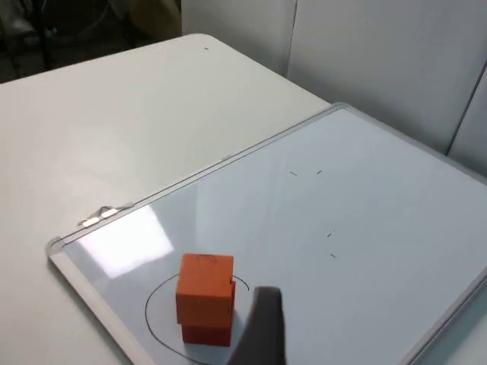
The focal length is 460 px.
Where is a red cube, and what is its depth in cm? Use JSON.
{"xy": [206, 333], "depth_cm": 46.7}
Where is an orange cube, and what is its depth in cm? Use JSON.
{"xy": [204, 285], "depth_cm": 41.9}
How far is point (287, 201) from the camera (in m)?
0.67
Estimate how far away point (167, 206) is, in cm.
63.8
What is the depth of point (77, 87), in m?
0.86
